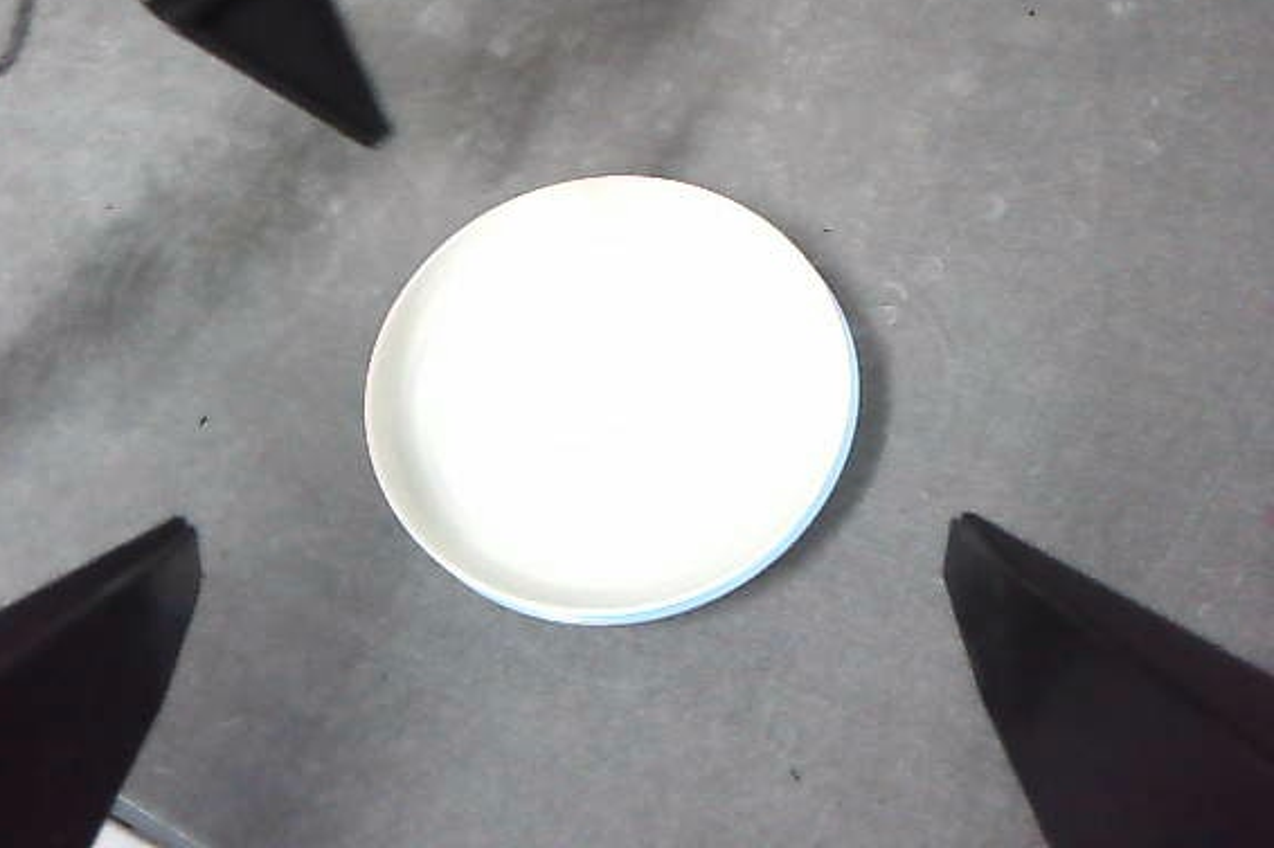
Before I do anything, I need to know how wide the white plate is.
Options: 38 centimeters | 20 centimeters
20 centimeters
